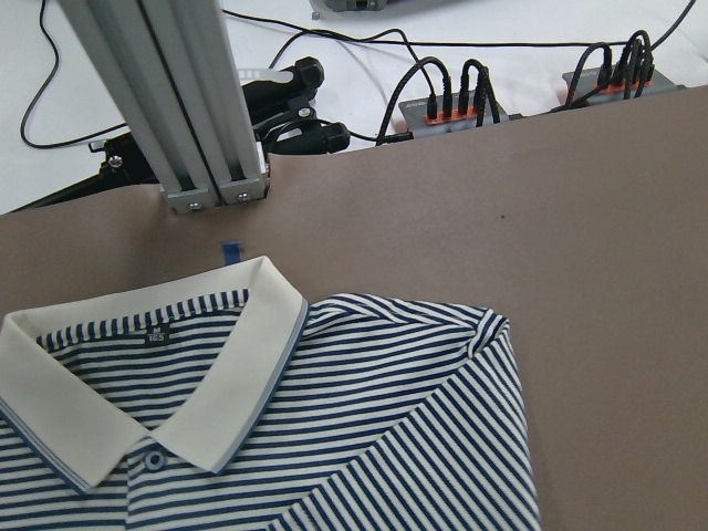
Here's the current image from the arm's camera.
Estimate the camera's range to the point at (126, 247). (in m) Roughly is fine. The depth is 0.34 m.
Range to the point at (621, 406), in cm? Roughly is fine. Estimated at 30 cm.
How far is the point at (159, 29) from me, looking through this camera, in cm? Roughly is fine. It's roughly 23 cm from the lens.
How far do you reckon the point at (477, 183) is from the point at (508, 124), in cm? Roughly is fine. Close to 6 cm.
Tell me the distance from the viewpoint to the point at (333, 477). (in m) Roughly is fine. It's about 0.28 m away.
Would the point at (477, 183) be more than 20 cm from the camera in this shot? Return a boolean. true
